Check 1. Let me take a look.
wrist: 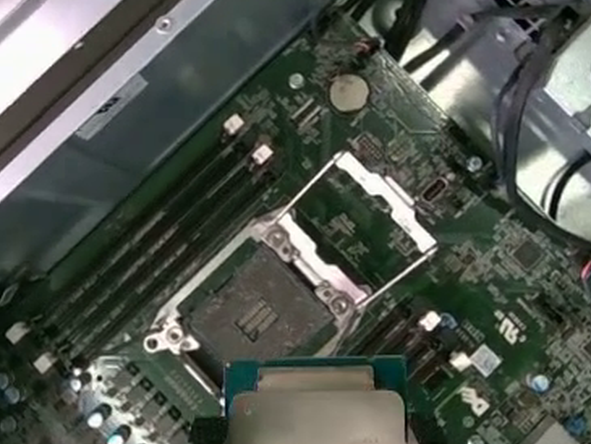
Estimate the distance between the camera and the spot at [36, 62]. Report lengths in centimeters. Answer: 35.4 centimetres
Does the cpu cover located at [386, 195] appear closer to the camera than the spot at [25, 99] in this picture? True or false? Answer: false
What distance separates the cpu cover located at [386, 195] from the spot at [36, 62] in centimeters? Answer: 20.8 centimetres
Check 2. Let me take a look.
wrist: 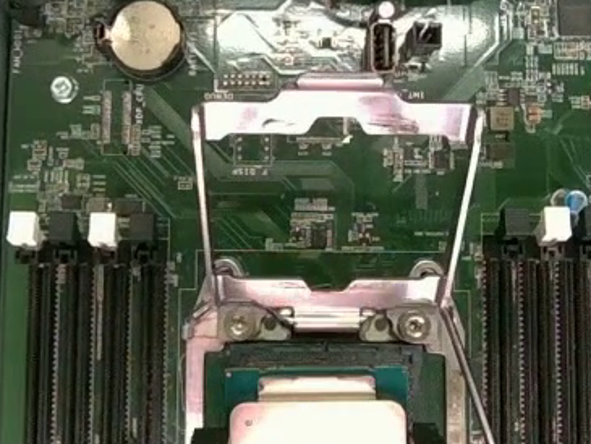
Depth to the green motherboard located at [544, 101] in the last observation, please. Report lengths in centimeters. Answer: 18.2 centimetres
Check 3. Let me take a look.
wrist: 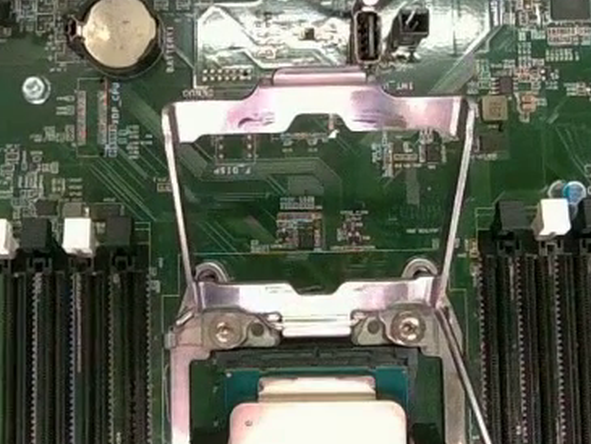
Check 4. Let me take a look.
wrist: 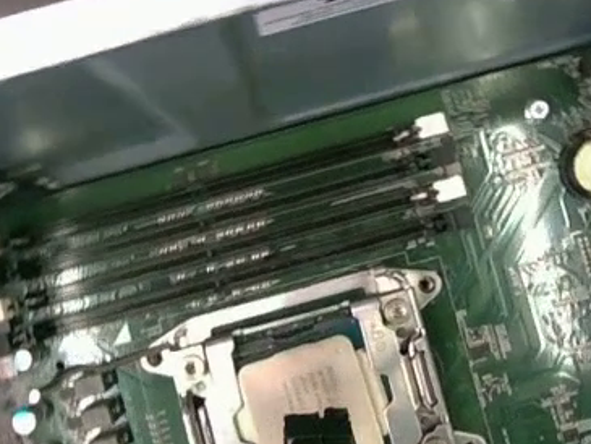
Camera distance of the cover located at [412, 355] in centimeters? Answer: 21.1 centimetres
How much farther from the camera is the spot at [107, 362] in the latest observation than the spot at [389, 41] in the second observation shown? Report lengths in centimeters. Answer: 4.7 centimetres
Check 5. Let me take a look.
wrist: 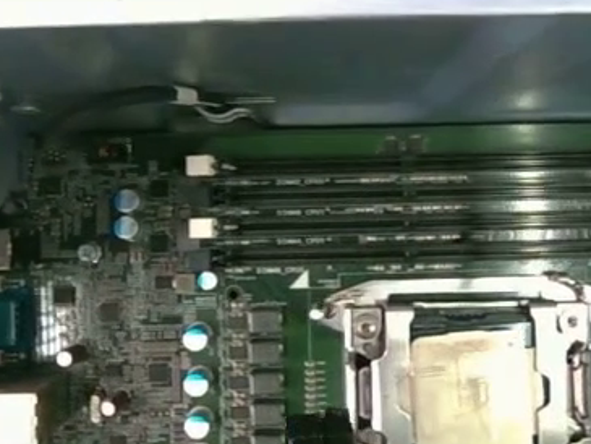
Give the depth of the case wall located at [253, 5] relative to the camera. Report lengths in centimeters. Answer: 7.4 centimetres
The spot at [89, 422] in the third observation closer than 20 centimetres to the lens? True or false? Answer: true
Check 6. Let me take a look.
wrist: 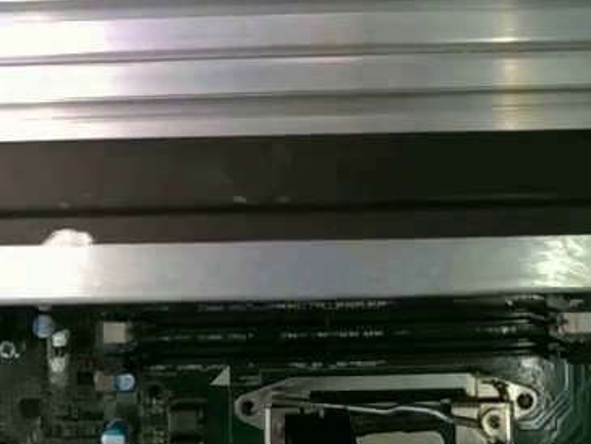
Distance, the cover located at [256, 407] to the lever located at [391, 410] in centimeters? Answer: 4.5 centimetres
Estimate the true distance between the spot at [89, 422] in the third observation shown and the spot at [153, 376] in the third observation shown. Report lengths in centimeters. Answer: 2.0 centimetres
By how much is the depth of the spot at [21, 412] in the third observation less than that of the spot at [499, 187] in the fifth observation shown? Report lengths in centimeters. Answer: 5.8 centimetres
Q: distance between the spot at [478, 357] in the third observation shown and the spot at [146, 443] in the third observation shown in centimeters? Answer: 8.8 centimetres
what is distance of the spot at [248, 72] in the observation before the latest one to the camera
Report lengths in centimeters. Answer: 15.9 centimetres
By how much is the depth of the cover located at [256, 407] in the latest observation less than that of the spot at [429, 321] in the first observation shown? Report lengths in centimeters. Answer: 9.0 centimetres
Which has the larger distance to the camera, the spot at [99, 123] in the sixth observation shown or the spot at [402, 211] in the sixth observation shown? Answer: the spot at [99, 123] in the sixth observation shown
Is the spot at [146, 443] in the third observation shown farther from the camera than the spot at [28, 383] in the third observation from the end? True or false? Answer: false
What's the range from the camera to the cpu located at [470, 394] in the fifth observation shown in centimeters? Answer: 21.6 centimetres
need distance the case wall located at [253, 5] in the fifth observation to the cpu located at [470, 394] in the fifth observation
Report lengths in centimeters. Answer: 17.6 centimetres
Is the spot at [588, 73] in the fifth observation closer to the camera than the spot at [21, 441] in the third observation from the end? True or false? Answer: true
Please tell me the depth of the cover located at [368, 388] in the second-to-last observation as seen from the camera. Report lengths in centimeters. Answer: 21.8 centimetres
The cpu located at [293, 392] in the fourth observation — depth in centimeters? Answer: 20.9 centimetres
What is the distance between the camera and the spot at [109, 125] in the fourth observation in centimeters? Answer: 15.4 centimetres
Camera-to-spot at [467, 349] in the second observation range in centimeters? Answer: 17.7 centimetres
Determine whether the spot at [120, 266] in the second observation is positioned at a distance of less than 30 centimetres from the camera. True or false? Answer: true
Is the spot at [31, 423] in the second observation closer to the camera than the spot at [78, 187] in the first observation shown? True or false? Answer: true
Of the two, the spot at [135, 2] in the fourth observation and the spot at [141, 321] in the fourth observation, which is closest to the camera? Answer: the spot at [135, 2] in the fourth observation
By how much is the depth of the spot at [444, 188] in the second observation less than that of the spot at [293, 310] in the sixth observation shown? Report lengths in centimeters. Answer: 4.1 centimetres
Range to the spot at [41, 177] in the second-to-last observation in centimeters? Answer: 22.1 centimetres
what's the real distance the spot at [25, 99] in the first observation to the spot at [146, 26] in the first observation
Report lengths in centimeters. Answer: 4.0 centimetres
